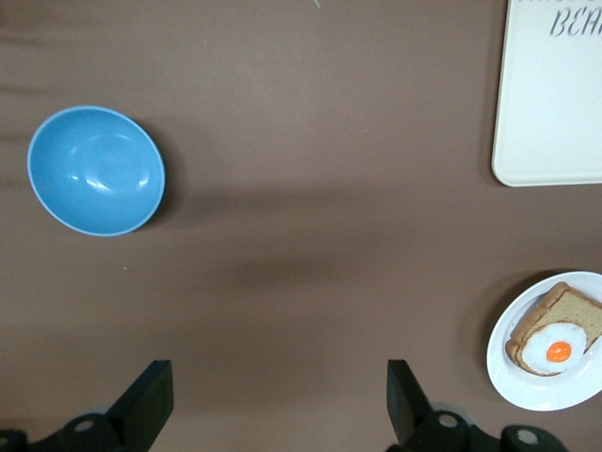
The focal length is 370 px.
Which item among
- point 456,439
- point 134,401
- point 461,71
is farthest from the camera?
point 461,71

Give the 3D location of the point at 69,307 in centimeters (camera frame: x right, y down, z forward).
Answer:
(-30.1, 9.9, 46.3)

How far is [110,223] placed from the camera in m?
0.411

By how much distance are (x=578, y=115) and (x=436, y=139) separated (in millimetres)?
187

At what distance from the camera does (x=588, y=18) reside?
43.2 cm

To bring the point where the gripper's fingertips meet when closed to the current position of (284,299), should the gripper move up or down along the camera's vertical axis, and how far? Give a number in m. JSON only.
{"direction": "down", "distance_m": 0.031}

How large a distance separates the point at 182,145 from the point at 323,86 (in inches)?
7.01

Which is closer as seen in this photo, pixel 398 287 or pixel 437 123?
pixel 437 123

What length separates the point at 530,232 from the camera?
0.498m

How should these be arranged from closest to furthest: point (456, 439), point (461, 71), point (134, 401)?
1. point (456, 439)
2. point (134, 401)
3. point (461, 71)

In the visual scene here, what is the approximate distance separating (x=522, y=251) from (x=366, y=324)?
0.240 meters

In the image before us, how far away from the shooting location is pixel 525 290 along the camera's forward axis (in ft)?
1.713

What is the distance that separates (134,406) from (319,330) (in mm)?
404

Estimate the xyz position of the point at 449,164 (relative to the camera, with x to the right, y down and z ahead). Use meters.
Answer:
(0.185, -0.084, 0.462)

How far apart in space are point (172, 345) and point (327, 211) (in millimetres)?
275

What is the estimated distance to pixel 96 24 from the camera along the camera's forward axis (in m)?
0.386

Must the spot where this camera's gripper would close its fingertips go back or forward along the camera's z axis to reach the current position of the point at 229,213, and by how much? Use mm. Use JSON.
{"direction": "forward", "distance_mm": 287}

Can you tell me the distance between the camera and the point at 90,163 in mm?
407

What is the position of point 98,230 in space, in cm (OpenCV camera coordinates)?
(-22.8, 0.0, 40.1)

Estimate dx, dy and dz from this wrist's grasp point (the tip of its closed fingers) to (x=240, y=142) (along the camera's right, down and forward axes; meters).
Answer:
(-0.065, -0.166, 0.267)

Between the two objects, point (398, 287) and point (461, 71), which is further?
point (398, 287)

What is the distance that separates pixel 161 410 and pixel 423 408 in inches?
3.82

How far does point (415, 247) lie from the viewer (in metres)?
0.487

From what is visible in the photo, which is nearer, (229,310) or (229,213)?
(229,213)

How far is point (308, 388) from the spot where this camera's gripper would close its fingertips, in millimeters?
400

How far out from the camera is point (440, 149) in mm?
456

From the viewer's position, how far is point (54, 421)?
50.2 cm
